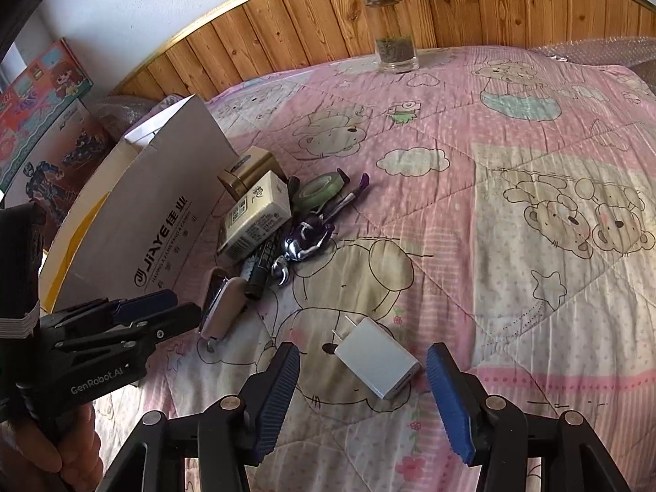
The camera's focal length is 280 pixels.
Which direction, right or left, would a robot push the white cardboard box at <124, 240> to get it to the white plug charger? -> right
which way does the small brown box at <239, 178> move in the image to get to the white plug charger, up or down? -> down
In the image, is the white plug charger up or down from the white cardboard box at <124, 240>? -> down
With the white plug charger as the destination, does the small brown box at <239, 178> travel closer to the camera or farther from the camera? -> closer
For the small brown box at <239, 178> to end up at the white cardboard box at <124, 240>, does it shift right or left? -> left
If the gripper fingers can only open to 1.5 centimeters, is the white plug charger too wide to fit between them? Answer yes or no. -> yes
